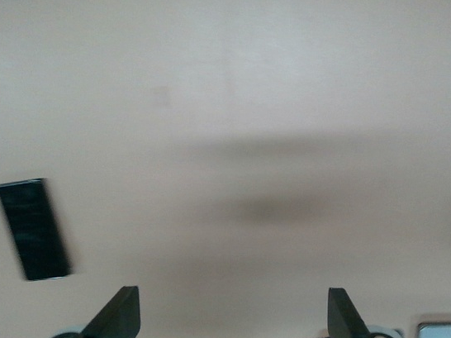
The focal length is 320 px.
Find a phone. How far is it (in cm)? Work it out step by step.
Location: (29, 211)
Edges: (20, 182), (47, 277)
Apparent size = √((47 - 20)² + (277 - 182)²) = 99 px
Actual size ≈ 15.5 cm
Distance from the camera = focal length · actual size / apparent size = 320 · 15.5 / 99 = 50.1 cm
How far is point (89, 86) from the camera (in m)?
0.43
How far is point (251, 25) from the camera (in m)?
0.41
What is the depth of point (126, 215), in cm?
47.7
